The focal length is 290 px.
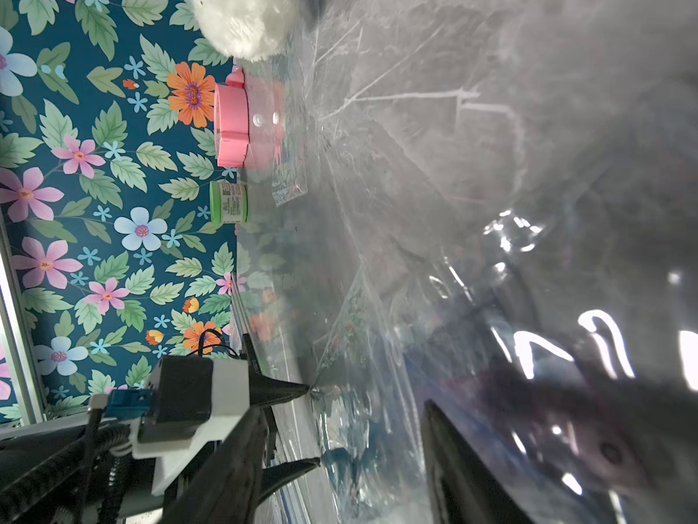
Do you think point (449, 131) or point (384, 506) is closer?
point (449, 131)

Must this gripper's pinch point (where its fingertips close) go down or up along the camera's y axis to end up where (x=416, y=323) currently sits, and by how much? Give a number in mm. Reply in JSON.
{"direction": "up", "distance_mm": 23}

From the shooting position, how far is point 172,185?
23.17 inches

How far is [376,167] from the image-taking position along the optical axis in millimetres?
157

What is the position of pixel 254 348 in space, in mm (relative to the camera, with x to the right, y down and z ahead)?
(-154, 131, 475)

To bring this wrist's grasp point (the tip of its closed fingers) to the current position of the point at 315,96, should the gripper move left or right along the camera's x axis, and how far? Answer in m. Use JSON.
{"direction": "left", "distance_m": 0.022}

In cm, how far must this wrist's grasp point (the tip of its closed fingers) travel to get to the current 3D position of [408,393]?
5.9

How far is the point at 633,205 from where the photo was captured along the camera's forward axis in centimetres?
7.1

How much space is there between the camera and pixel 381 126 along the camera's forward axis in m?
0.151

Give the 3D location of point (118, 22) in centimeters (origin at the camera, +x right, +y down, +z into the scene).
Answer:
(-38.9, -37.5, 46.4)

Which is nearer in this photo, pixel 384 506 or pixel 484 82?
pixel 484 82

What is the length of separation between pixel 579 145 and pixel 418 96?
6.8cm

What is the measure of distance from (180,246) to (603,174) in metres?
0.714

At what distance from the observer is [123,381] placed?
0.680 metres

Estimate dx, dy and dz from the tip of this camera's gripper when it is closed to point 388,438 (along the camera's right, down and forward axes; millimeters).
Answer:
(25, 39, 64)

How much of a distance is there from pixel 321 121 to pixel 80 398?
832mm

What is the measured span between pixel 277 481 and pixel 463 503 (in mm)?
202

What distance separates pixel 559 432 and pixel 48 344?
0.850 m

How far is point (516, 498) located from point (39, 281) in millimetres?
786

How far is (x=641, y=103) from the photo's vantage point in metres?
0.068

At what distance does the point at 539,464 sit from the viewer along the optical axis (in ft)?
0.304

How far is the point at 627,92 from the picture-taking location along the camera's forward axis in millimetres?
70

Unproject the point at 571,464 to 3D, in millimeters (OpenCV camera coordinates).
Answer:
(61, 52, 85)

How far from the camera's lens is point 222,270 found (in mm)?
701

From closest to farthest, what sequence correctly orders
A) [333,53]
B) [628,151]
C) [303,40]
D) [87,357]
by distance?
[628,151], [333,53], [303,40], [87,357]

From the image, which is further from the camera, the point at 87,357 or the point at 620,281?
the point at 87,357

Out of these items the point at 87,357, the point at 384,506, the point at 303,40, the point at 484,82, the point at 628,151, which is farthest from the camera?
the point at 87,357
